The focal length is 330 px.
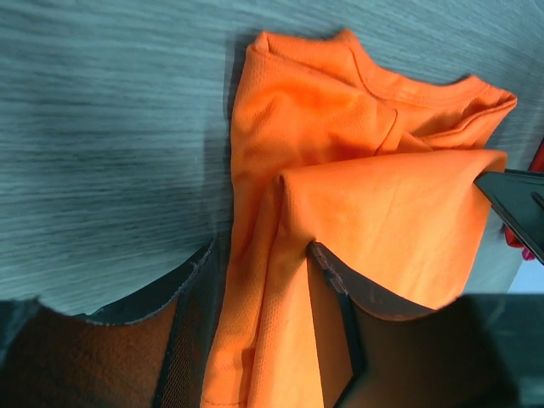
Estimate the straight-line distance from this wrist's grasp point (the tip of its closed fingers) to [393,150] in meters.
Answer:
0.091

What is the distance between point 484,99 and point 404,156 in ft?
0.363

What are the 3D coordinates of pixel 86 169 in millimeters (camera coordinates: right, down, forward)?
(-61, -12, 108)

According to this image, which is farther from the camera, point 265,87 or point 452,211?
point 452,211

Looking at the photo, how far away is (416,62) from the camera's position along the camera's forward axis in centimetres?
19.0

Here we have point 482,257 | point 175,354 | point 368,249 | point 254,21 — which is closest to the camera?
point 175,354

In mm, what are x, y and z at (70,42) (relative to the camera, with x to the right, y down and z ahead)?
(-57, -46, 92)

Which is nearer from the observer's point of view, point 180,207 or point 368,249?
point 180,207

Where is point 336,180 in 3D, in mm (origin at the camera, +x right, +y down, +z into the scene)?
(27, -11, 145)

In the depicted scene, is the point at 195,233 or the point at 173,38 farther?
the point at 195,233

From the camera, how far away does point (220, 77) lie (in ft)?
0.404

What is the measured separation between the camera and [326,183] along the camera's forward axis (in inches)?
5.55

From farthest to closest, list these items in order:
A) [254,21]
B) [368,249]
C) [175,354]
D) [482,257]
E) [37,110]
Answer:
[482,257] → [368,249] → [254,21] → [37,110] → [175,354]

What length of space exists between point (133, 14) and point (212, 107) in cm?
3.9

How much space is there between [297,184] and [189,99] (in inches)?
2.01

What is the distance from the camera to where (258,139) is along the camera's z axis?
134 mm

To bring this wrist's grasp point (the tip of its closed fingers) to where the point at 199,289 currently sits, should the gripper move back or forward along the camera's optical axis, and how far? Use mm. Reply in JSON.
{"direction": "back", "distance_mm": 50}

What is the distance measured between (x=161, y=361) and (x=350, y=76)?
137 millimetres

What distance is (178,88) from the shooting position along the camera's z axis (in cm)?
11.5

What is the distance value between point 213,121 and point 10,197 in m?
0.070

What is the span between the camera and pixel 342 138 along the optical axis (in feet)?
0.525

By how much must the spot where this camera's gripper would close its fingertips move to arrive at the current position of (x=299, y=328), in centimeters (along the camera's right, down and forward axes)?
(1.6, 4.1, 1.0)

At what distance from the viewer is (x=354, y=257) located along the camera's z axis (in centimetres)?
17.3

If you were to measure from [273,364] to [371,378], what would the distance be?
3.85 inches

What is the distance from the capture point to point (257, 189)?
14.1 cm

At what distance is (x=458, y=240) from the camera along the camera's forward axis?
25.7 centimetres

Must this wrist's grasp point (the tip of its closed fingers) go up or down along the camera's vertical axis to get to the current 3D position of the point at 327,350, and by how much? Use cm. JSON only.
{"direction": "down", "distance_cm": 2.4}
